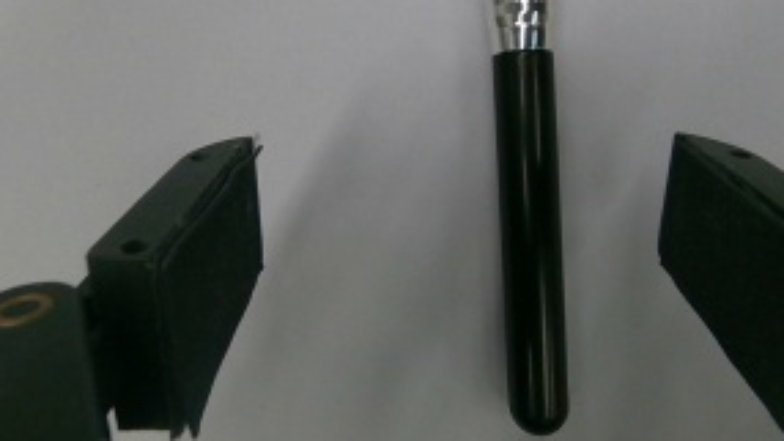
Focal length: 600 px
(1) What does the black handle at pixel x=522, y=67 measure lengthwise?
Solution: 7.4 centimeters
